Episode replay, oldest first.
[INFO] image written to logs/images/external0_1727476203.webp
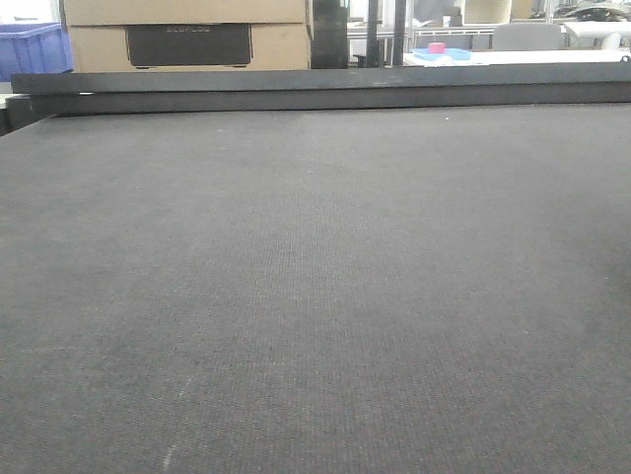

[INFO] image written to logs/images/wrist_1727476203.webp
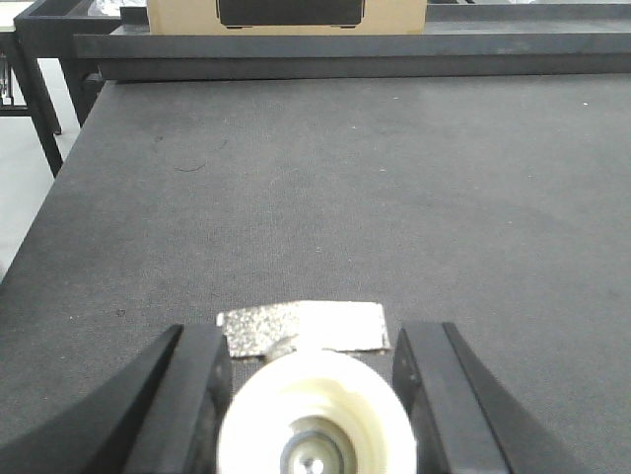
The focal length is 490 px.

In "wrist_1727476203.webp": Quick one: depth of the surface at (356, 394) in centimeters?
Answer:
9.4 centimeters.
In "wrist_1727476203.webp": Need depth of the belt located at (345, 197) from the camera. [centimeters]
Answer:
59.1 centimeters.
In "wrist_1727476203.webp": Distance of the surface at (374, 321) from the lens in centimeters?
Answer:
12.4 centimeters.
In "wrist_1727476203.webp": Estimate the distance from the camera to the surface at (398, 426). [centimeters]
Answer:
8.8 centimeters.
